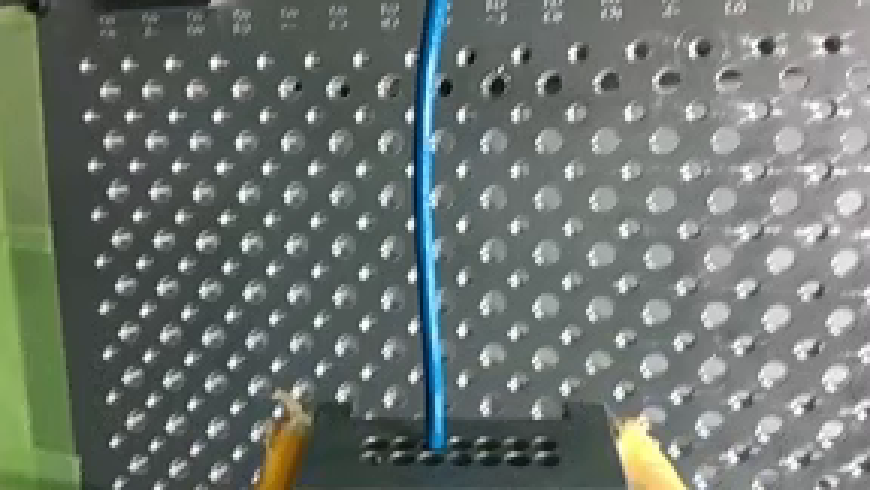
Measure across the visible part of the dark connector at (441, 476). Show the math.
Actual size ≈ 4.3 cm
Edge pixels: (297, 476), (623, 476)
Apparent size = 623 - 297 = 326 px
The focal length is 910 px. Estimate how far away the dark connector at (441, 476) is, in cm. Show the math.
Depth = focal length · actual size / apparent size = 910 · 4.3 / 326 = 12.0 cm
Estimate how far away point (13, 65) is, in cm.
38.2
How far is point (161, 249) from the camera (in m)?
0.378
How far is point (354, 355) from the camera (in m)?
0.362
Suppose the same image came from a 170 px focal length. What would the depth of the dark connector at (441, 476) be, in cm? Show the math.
Depth = focal length · actual size / apparent size = 170 · 4.3 / 326 = 2.2 cm
